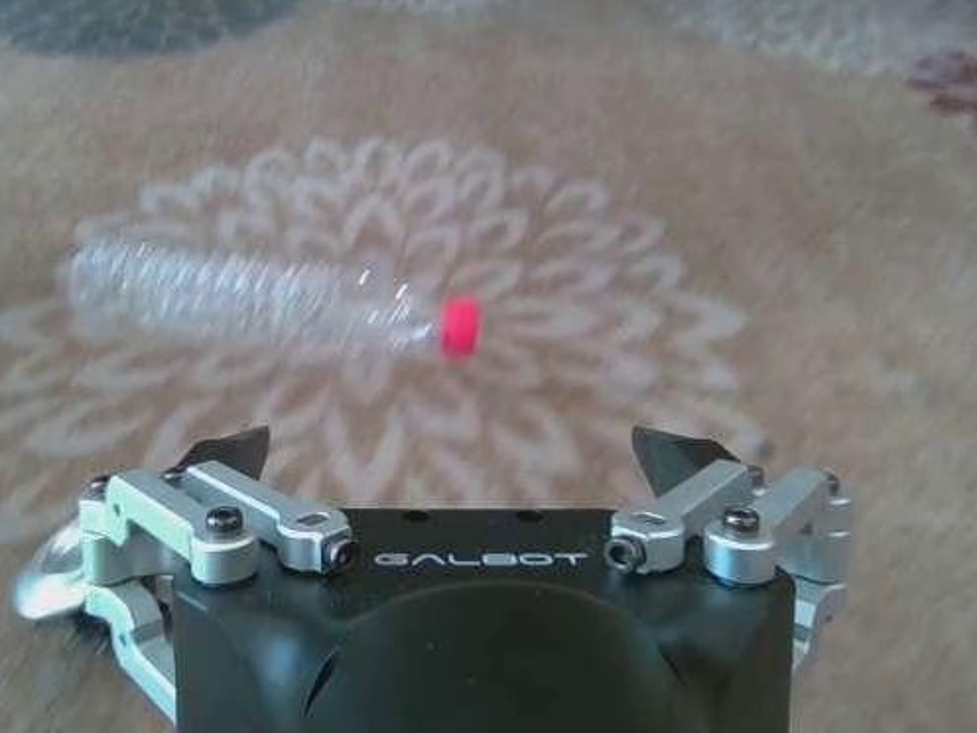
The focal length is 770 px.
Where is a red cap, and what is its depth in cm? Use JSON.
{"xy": [461, 310], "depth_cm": 41.9}
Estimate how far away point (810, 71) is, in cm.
76.5
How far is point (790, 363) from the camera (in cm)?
45.4
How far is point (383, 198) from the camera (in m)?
0.585
